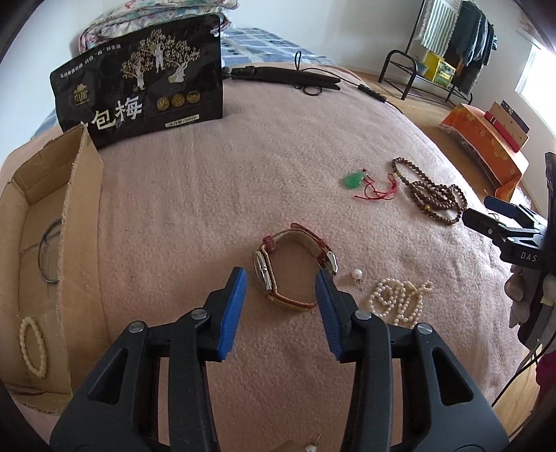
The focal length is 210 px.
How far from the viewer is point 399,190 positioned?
22.2 cm

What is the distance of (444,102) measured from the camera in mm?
1753

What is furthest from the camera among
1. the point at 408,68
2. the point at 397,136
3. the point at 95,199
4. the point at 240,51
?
the point at 408,68

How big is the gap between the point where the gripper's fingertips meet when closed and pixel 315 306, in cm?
3.9

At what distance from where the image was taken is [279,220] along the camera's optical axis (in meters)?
0.180

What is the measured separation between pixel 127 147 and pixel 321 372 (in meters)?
0.313

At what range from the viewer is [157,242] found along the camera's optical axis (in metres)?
0.155

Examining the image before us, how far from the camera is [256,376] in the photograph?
11.3 centimetres

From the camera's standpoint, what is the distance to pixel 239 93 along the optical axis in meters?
0.309

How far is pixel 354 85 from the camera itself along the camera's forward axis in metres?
0.407

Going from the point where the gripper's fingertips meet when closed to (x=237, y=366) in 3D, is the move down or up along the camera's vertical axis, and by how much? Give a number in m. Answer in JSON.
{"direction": "down", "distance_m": 0.063}

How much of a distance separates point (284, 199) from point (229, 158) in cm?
7.7

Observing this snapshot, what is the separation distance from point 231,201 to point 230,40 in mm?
902

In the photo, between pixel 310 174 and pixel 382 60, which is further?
pixel 382 60

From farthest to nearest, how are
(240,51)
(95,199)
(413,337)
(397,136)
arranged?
(240,51)
(397,136)
(95,199)
(413,337)

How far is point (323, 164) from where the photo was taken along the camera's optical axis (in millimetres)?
227

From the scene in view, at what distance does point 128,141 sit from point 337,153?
271mm

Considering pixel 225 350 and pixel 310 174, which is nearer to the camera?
pixel 225 350

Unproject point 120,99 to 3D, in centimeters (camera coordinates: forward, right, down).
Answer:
(17.9, -19.5, -14.7)

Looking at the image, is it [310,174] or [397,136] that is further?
[397,136]

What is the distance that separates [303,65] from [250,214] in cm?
44.8

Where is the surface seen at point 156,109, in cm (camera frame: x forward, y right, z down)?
(20.9, -15.1, -13.6)

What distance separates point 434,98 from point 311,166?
264.0 cm

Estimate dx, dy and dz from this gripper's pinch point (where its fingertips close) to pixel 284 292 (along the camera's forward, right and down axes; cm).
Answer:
(1.7, 0.4, 1.8)

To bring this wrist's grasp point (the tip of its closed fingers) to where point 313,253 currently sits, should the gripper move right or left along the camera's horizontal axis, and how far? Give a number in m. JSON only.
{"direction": "right", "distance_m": 0.027}

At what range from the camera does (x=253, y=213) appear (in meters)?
0.182

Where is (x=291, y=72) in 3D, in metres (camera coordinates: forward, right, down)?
(0.337, 0.025, -0.277)
